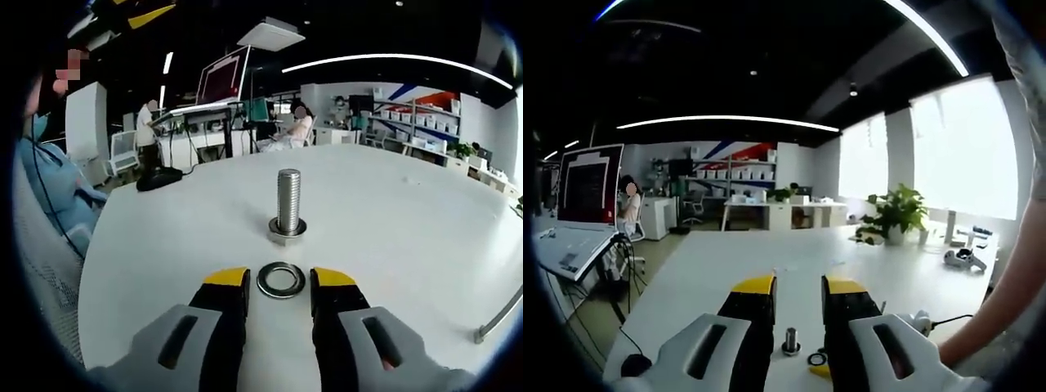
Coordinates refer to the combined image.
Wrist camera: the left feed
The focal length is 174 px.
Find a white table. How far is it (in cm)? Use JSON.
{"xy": [409, 221], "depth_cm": 16.9}
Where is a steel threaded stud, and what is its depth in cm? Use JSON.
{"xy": [287, 204], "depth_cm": 13.7}
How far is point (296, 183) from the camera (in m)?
0.129
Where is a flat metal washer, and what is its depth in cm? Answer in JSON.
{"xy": [280, 280], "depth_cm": 11.1}
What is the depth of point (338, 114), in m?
4.498
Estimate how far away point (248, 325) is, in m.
0.078
